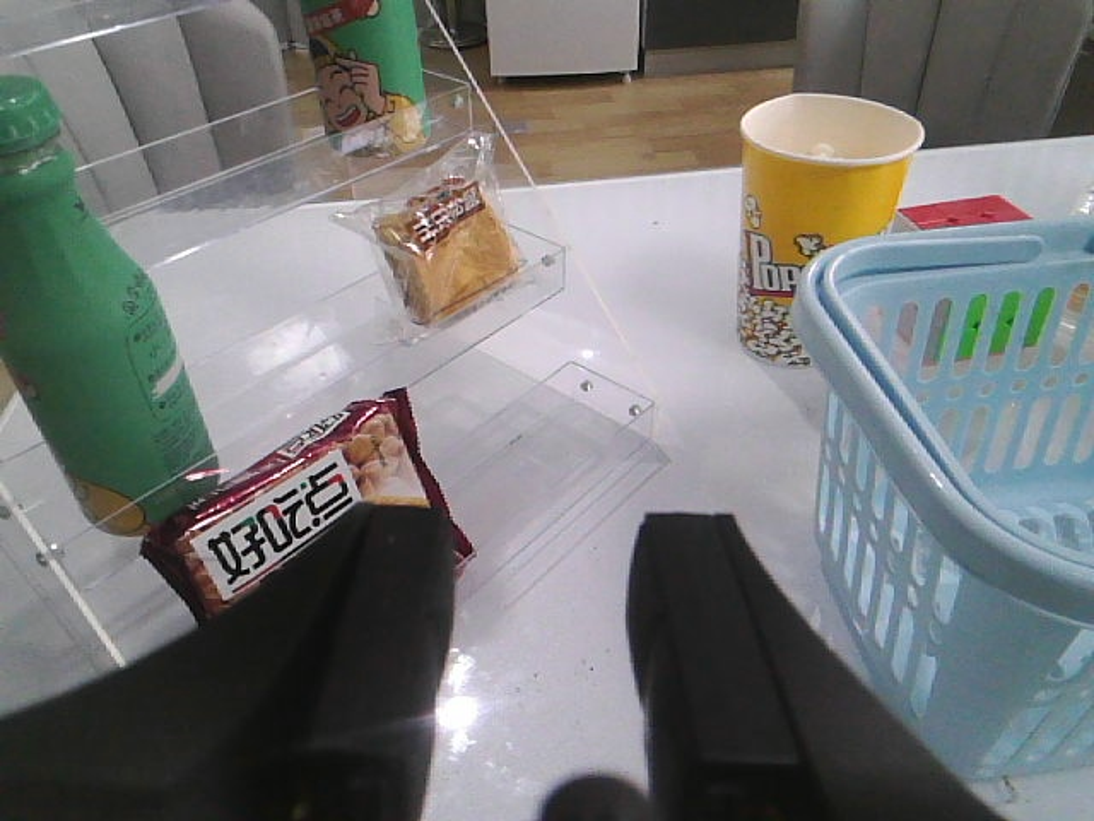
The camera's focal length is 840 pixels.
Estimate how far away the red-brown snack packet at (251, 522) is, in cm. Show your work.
Physical size ≈ 13.7 cm
Edge pixels: (153, 567), (417, 449)
Apparent size = √((417 - 153)² + (567 - 449)²) = 289 px
Distance from the camera = focal length × physical size / apparent size = 840 × 13.7 / 289 = 39.8 cm
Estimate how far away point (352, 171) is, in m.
0.501
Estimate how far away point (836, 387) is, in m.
0.365
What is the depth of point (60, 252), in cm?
32.8
